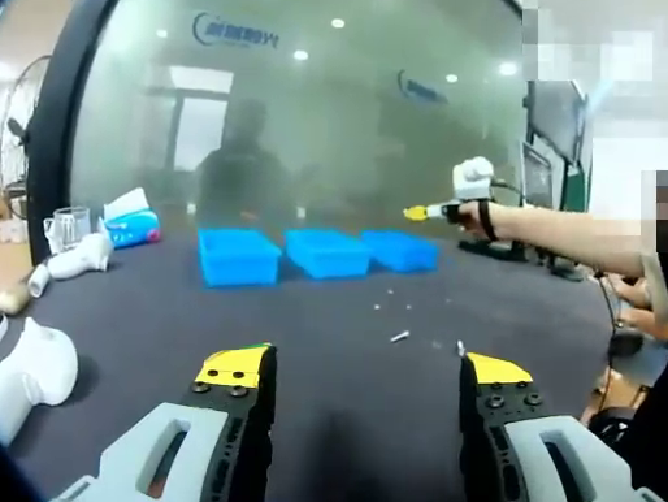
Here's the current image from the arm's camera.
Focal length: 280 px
- Guess how far the loose screws at [399, 337] is from the lens.
[A] 53.7 cm [B] 28.9 cm
- [B] 28.9 cm
- Depth to the dark matte table at [339, 324], please.
[A] 5.0 cm [B] 17.0 cm [C] 9.2 cm [D] 31.2 cm
- [D] 31.2 cm
- need distance the loose screws at [399, 337] to the dark matte table at [339, 324]
[A] 7.0 cm [B] 27.1 cm [C] 13.8 cm [D] 3.6 cm
- [A] 7.0 cm
- farther from camera: the spot at pixel [261, 191] than the spot at pixel [441, 437]?
[A] Yes [B] No
- [A] Yes
- From this vantage point, how far off is the spot at pixel [351, 428]?
[A] 16.2 cm [B] 25.9 cm
- [A] 16.2 cm
